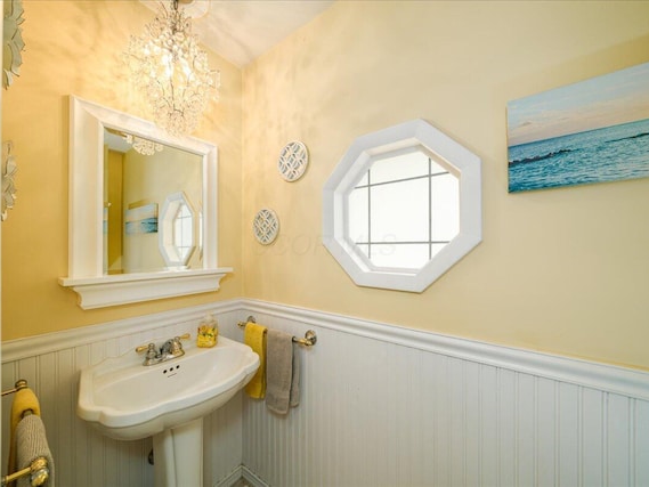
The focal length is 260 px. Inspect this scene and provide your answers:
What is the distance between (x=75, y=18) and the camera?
1032 millimetres

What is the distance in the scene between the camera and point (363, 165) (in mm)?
1226

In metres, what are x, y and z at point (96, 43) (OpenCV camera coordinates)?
(-0.95, -0.83, 1.09)

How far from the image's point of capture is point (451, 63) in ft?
3.18

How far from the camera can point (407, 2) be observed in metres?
1.06

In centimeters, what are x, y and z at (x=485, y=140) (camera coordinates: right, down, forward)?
(55, -35, 90)

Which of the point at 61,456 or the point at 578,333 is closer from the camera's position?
the point at 578,333

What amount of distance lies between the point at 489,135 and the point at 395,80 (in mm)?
455

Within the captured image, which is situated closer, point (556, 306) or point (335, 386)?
point (556, 306)

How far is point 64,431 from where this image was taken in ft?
3.30

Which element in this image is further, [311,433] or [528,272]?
[311,433]

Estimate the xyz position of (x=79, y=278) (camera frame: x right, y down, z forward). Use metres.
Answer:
(-0.94, 0.14, 1.00)

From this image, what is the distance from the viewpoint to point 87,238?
1.04 m

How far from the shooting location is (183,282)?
1334 millimetres

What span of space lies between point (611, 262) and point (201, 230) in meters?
1.64

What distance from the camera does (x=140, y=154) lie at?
121cm

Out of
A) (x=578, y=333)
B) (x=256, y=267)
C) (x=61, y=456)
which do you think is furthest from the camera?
(x=256, y=267)

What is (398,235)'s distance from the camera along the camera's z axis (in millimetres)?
1276

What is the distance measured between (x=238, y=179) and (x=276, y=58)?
711mm

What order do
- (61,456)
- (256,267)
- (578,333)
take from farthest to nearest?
(256,267) → (61,456) → (578,333)

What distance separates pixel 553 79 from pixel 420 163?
1.68 ft

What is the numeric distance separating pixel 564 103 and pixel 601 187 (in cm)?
27

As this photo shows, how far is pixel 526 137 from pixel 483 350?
0.70m
